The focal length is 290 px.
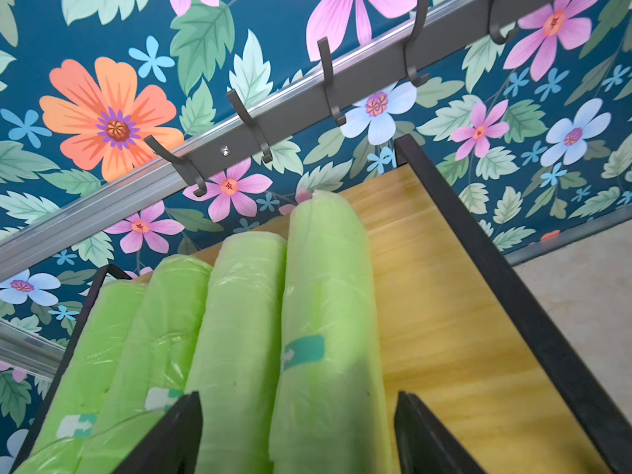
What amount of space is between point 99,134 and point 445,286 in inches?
13.05

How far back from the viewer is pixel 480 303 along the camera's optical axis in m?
0.156

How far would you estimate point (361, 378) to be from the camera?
0.113m

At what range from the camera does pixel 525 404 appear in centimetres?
12.4

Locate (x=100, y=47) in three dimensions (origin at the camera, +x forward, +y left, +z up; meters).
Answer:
(0.241, 0.183, 0.150)

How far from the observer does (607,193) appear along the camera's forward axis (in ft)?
1.690

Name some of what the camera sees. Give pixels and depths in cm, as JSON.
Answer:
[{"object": "shelf", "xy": [465, 341], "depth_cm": 14.7}]

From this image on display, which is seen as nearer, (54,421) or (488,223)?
(54,421)

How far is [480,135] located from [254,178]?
0.294 m

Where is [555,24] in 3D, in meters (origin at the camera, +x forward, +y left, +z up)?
(0.320, -0.247, 0.206)

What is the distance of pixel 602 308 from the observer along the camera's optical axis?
1.465 feet

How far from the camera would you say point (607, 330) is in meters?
0.428

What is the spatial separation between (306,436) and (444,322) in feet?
0.304

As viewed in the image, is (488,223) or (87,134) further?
(488,223)

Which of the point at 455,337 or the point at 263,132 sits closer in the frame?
the point at 455,337

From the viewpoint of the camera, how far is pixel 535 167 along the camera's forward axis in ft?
1.467

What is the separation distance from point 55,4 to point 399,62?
0.286 m

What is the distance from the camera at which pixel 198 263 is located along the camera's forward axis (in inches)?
7.42
